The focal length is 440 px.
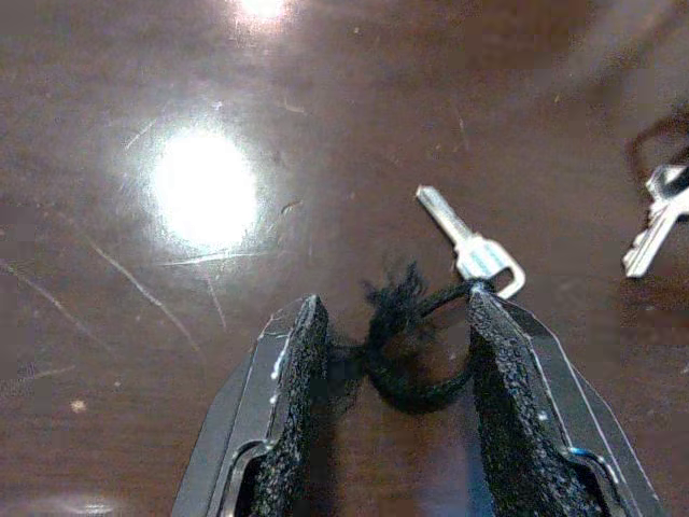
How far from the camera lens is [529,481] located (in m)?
0.067

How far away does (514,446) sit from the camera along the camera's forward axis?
0.072 m

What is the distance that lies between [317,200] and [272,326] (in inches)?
2.27

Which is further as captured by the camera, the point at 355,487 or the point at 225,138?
the point at 225,138

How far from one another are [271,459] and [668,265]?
14.2cm

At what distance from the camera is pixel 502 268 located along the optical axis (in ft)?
0.426

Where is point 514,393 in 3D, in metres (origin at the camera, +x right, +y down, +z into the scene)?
(0.028, 0.023, 0.074)

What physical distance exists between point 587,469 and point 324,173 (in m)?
0.107

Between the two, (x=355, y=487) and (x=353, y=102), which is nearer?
(x=355, y=487)

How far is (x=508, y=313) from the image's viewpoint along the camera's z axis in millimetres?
90

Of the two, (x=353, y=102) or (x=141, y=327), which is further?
(x=353, y=102)

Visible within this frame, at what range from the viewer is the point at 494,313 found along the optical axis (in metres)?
0.092

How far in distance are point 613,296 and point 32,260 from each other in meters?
0.171

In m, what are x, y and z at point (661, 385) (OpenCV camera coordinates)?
(0.091, 0.037, 0.126)

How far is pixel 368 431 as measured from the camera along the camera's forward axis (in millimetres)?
111

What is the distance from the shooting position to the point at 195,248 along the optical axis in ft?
0.413

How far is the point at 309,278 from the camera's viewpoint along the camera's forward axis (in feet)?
0.413

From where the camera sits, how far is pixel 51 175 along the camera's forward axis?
0.130 metres

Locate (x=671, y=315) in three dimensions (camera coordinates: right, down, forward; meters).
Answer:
(0.101, 0.018, 0.135)

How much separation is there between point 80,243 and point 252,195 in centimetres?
5.1
